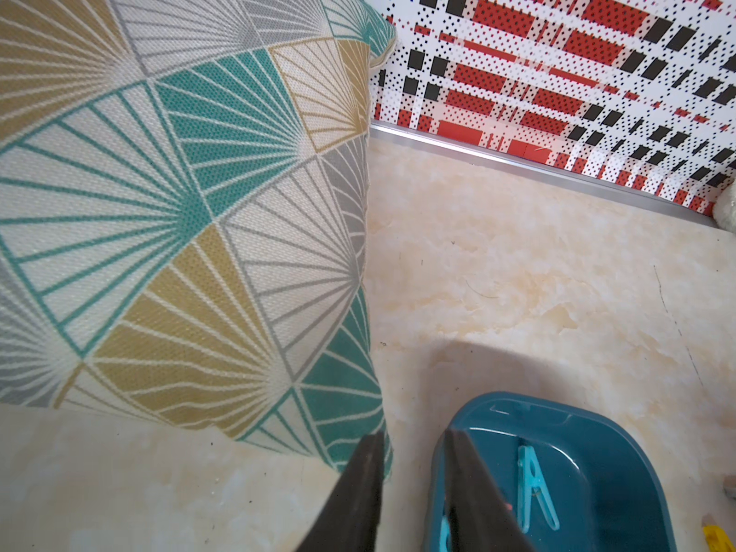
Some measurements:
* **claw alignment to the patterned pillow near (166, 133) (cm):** 11.2 to the left and 7.7 up
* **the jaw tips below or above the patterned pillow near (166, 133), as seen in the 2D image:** below
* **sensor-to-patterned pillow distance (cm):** 14.1
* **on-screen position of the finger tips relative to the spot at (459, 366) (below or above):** below
